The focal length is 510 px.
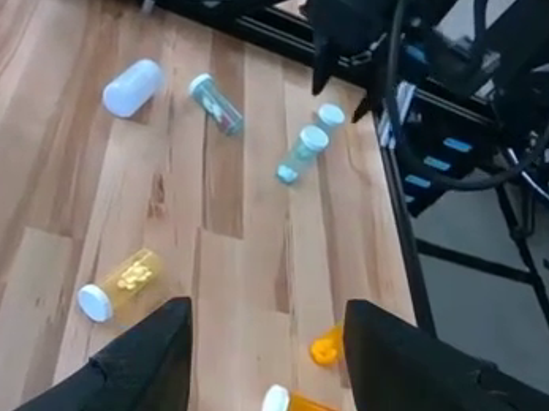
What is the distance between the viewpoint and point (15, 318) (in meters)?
0.319

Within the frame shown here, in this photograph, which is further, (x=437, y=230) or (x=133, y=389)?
(x=437, y=230)

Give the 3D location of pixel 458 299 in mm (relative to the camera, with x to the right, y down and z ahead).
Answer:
(647, 337, 1860)

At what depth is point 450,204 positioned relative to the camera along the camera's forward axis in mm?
2209

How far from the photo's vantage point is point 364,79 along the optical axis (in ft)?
2.303

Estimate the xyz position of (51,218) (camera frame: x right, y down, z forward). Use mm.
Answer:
(-169, 10, 375)

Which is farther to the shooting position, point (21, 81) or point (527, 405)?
point (21, 81)

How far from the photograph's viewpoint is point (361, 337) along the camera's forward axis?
0.096 m

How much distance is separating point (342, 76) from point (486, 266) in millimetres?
1602

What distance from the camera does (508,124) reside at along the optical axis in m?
0.793

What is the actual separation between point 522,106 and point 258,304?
0.574m

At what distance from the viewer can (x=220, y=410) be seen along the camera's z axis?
1.142 ft

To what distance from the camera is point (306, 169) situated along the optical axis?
1.786ft

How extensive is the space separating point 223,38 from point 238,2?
1.74 inches

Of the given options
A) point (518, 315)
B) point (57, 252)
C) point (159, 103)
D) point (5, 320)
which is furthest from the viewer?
point (518, 315)

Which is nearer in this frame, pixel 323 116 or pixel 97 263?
pixel 97 263

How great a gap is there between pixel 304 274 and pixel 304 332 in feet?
0.191

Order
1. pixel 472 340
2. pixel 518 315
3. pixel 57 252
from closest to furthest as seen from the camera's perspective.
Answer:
pixel 57 252 → pixel 472 340 → pixel 518 315

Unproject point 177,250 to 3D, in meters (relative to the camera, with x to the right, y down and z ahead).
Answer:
(-0.079, 0.037, 0.413)

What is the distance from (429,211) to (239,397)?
187.0 centimetres

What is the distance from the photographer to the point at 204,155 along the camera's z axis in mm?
494

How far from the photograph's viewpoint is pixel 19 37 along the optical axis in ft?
1.552

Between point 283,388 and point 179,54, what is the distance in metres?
0.381
